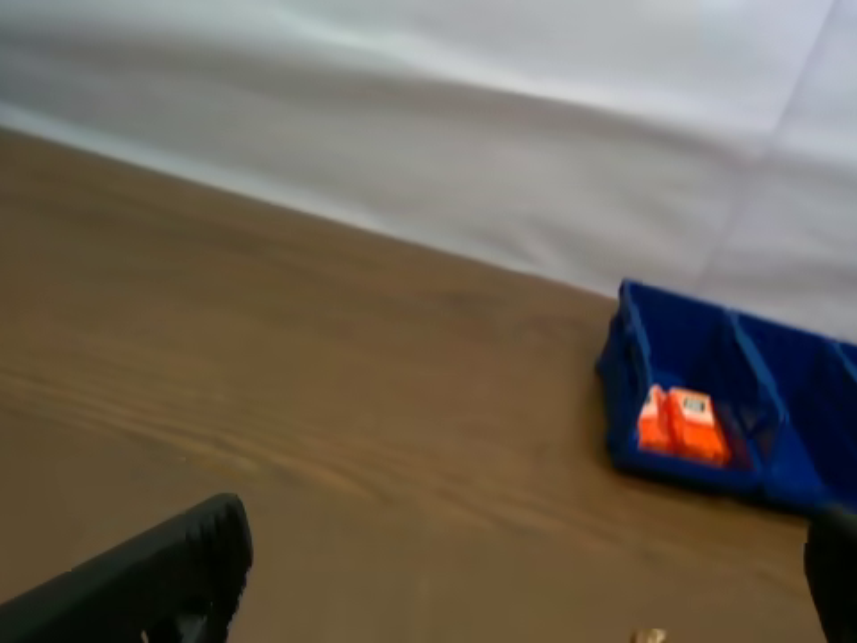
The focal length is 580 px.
How far is the blue three-compartment plastic tray at (856, 434) displaced sideways from the gripper fingers? Report lengths in meters.
Answer: Right: 0.241 m
how far do I still have to push forward to be even with the blue three-compartment plastic tray at (856, 434)
Report lengths in meters.
Answer: 0.301 m
